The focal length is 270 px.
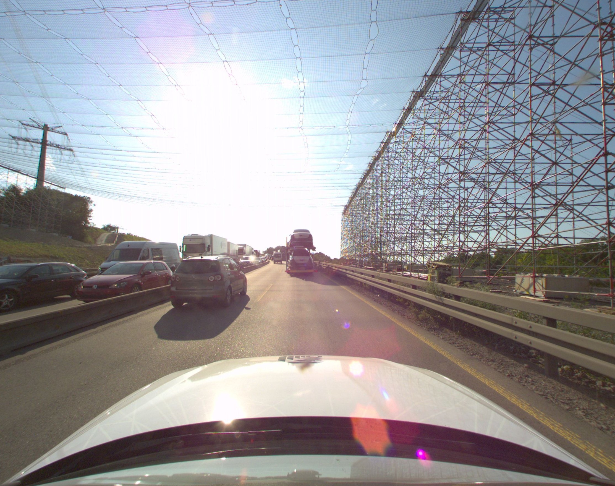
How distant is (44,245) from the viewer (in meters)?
76.3

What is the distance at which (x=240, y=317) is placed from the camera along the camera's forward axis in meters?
6.60

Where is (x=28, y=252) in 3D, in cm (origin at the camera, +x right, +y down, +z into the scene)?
(-7178, 229, 6589)

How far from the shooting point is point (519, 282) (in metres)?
12.4

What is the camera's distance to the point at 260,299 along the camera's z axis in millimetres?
9373

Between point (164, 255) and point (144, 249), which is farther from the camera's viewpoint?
point (164, 255)

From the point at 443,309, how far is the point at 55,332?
761cm

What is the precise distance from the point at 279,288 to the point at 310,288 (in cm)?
152

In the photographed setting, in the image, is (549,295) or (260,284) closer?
(549,295)

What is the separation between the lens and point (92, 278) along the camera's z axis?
350 inches

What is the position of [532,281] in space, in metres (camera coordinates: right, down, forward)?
(9.41, 1.61, 11.59)

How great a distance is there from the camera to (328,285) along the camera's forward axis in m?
13.8

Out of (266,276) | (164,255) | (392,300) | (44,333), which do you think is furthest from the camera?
(266,276)

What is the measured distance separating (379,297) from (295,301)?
3116 millimetres

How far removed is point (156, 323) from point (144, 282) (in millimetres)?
4364

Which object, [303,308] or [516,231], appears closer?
[303,308]

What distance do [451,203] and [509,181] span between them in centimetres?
754

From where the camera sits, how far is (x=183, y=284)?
699 cm

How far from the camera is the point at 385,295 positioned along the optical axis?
34.1ft

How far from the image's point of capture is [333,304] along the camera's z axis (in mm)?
8385

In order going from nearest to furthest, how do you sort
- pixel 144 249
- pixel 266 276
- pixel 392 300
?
1. pixel 392 300
2. pixel 144 249
3. pixel 266 276

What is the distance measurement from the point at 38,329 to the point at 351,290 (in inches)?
394

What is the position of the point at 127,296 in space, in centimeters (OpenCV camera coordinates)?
(-504, 147, 724)
